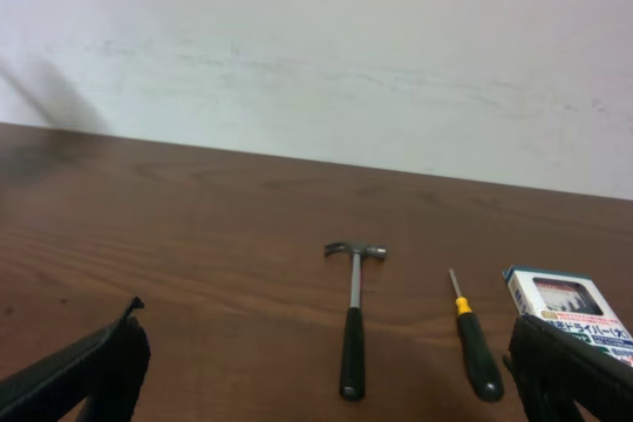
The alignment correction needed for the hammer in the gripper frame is 0.8 inches to the right and 5.9 inches down.
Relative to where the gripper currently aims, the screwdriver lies 4.6 inches to the right and 6.1 inches down.
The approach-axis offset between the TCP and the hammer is 5.7 inches.
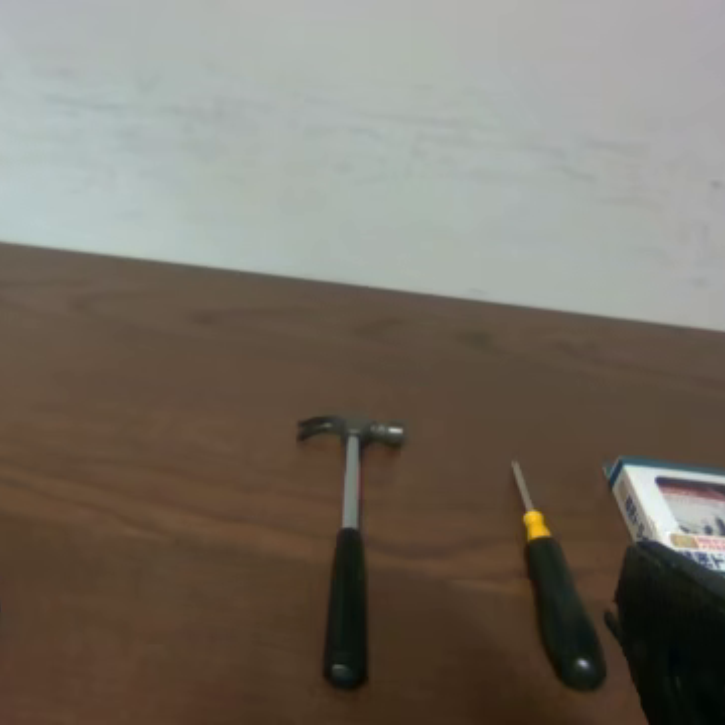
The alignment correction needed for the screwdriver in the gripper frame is 4.6 inches to the right and 6.1 inches down.
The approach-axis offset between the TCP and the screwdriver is 5.3 inches.
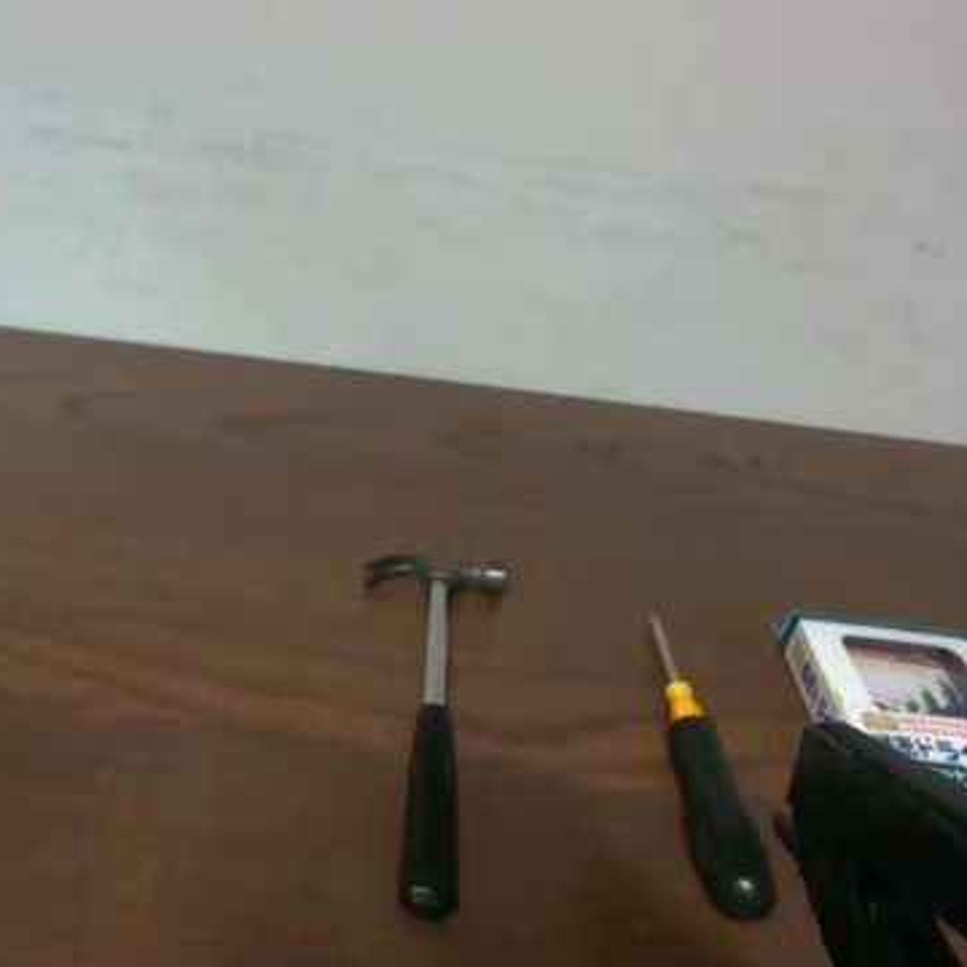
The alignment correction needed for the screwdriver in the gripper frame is 4.6 inches to the right and 6.1 inches down.
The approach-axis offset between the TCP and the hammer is 5.7 inches.
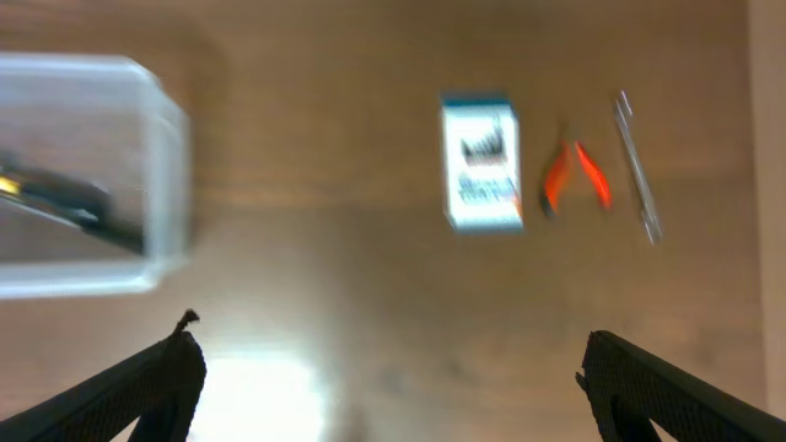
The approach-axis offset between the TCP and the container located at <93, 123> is 13.1 inches.
